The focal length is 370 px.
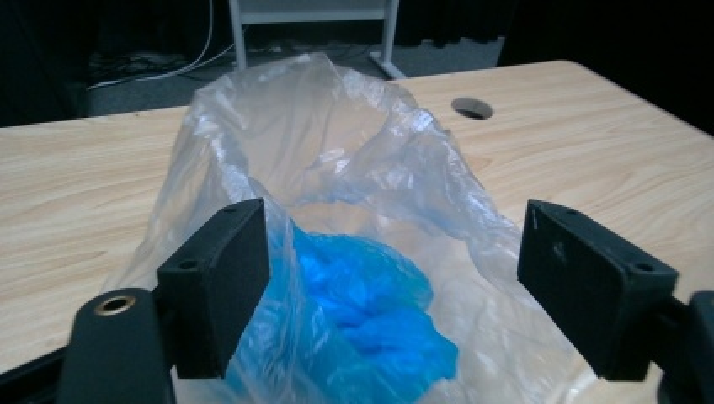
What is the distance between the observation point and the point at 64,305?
213mm

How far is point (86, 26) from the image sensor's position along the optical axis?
154.0cm

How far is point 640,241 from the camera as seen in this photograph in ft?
0.970

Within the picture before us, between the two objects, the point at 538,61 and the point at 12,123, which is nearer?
the point at 12,123

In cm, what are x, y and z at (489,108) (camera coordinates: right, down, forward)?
(15.4, -11.0, 42.8)

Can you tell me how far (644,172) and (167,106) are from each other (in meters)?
1.583

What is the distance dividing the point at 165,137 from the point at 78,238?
0.400 feet

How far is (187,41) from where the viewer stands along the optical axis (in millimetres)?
1684

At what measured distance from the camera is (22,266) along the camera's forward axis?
0.229 meters

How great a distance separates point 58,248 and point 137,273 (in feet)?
0.198

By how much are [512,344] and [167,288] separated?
213 mm

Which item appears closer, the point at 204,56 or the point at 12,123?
the point at 12,123

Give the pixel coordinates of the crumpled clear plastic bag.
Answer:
(354, 160)

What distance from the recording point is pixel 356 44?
6.624ft

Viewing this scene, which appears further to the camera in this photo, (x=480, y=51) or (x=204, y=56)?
(x=480, y=51)

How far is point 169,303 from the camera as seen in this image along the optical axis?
65 millimetres

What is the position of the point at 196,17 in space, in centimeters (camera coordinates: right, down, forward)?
(-72.1, -82.7, 162.2)

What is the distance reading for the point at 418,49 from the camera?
6.966ft

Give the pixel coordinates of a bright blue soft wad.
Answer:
[371, 310]
